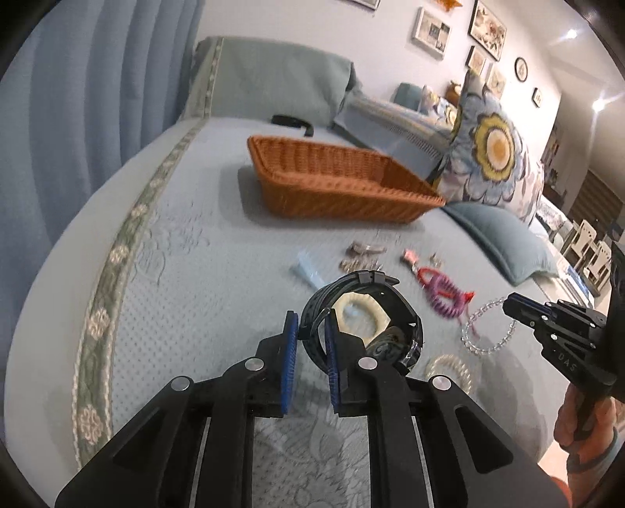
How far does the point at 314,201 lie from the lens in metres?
0.270

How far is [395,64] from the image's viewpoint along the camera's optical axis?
3.573 ft

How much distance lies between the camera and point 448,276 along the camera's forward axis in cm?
28.7

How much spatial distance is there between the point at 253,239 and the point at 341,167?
0.256 meters

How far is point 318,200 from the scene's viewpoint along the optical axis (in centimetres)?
27.0

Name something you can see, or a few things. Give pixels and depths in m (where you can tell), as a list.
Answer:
- clear bead bracelet (488,328)
- blue bedspread (176,274): 0.193 m
- black watch (363,313): 0.210 m

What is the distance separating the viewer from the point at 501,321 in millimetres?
247

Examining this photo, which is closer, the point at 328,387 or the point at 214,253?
the point at 328,387

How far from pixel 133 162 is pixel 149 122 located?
0.340 m

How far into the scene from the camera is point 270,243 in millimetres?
254

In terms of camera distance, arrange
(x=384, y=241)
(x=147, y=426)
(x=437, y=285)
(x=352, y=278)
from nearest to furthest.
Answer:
1. (x=147, y=426)
2. (x=352, y=278)
3. (x=437, y=285)
4. (x=384, y=241)

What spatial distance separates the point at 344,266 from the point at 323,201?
81 mm

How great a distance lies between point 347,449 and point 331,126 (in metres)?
1.257

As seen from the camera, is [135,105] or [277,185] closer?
[277,185]

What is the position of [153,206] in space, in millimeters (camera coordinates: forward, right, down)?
(261, -208, -68)

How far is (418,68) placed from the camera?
3.670 ft

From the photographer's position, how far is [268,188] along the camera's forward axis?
25.2cm

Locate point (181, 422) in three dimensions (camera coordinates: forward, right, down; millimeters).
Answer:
(48, -37, 46)
